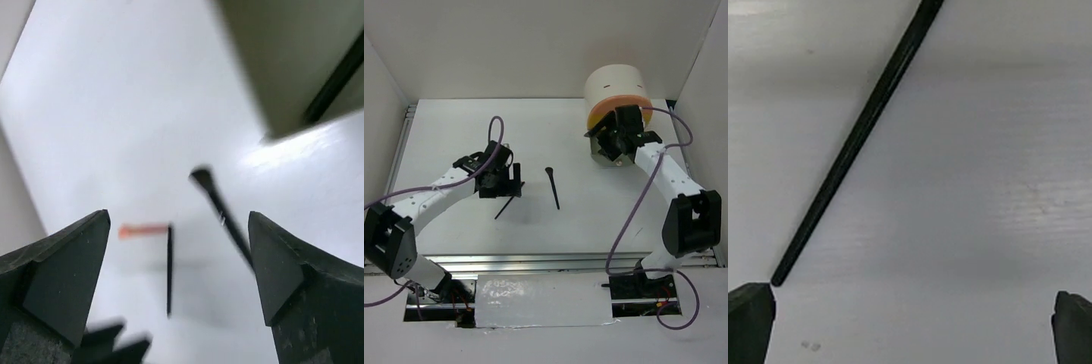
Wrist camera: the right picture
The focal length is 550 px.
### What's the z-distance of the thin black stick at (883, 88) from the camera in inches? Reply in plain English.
In this image, the depth of the thin black stick at (883, 88) is roughly 8.5 inches.

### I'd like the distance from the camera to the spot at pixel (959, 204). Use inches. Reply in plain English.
From the viewpoint of this photo, the spot at pixel (959, 204) is 9.4 inches away.

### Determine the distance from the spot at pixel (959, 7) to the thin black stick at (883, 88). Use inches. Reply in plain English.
The distance from the spot at pixel (959, 7) to the thin black stick at (883, 88) is 1.6 inches.

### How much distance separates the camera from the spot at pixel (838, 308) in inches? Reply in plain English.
From where the picture was taken, the spot at pixel (838, 308) is about 9.8 inches away.

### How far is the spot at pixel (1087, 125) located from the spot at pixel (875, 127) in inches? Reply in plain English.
Measured in 3D, the distance from the spot at pixel (1087, 125) to the spot at pixel (875, 127) is 3.5 inches.

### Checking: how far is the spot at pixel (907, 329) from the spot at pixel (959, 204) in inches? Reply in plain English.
From the spot at pixel (907, 329) to the spot at pixel (959, 204) it is 2.6 inches.

